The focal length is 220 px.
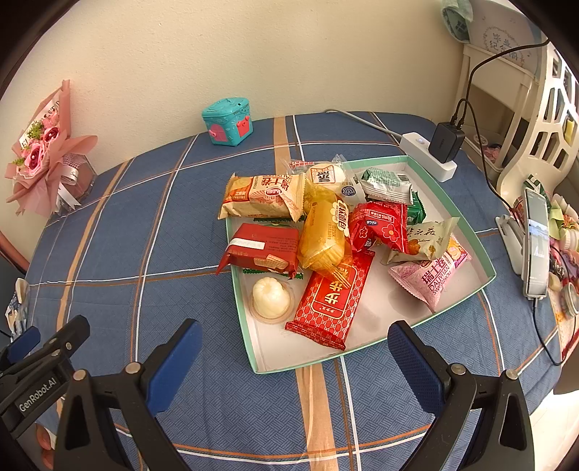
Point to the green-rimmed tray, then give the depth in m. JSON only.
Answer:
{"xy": [480, 251], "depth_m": 0.211}

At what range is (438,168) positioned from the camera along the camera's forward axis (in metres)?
0.30

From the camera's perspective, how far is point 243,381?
18.9 centimetres

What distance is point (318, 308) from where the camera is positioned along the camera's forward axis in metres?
0.21

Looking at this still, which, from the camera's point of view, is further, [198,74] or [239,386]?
[198,74]

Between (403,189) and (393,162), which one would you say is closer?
(403,189)

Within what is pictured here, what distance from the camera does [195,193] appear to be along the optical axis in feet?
1.08

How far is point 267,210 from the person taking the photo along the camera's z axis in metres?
0.24

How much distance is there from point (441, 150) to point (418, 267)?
240 mm

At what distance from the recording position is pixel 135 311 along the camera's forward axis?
0.766 feet

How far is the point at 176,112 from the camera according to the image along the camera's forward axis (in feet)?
1.31

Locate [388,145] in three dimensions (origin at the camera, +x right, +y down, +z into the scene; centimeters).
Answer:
(18.5, -21.2, 36.7)

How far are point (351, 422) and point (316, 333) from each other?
97 millimetres

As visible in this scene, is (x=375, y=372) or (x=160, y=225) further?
(x=160, y=225)

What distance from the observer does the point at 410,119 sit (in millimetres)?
443

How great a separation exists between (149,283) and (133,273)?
0.04 metres

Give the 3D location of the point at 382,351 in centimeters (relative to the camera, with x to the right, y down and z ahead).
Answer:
(8.8, 9.6, 19.4)

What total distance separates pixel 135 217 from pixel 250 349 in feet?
1.05
